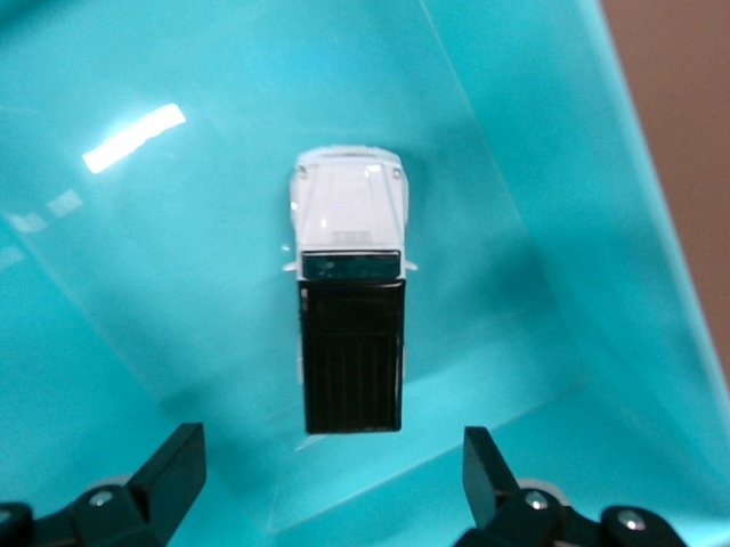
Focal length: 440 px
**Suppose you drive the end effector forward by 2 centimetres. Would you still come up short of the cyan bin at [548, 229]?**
yes

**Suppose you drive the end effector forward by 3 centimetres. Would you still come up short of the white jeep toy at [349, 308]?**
no

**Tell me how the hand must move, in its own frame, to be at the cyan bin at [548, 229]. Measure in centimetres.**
right: 9.4 / up: 7.6 / forward: 4.6

